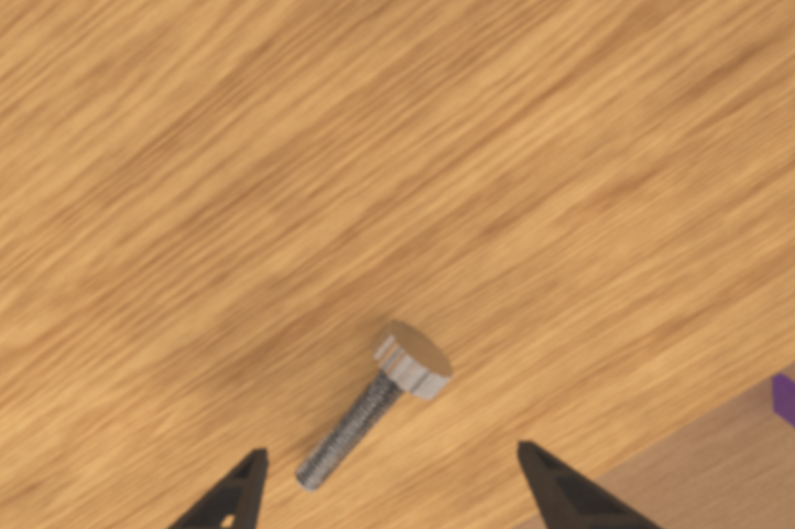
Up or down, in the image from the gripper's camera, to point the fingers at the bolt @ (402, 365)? up
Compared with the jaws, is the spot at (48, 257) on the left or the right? left
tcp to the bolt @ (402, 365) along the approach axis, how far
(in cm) 1.6
